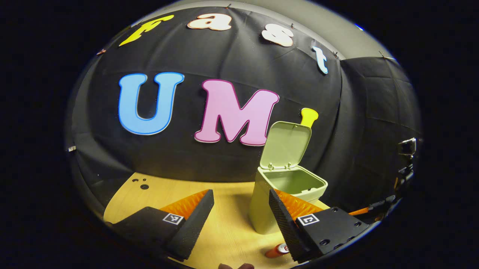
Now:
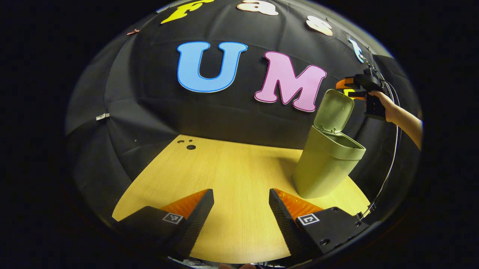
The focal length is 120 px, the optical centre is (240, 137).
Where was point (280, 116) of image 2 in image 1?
[227, 154]
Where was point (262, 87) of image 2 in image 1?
[202, 126]
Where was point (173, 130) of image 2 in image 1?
[127, 168]
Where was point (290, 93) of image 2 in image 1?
[235, 129]
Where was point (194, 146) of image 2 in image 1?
[147, 186]
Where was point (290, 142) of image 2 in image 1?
[246, 178]
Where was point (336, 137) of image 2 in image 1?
[292, 173]
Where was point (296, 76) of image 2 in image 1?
[241, 107]
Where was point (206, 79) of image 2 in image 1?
[143, 119]
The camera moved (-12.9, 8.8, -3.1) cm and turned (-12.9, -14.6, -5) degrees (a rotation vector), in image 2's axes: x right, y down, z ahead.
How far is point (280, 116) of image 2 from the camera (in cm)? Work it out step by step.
Same point in image 1: (227, 154)
Lens distortion: too large to triangulate
Depth: about 59.6 cm
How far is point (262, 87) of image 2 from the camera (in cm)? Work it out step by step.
Same point in image 1: (202, 126)
Lens distortion: too large to triangulate
Depth: about 50.3 cm
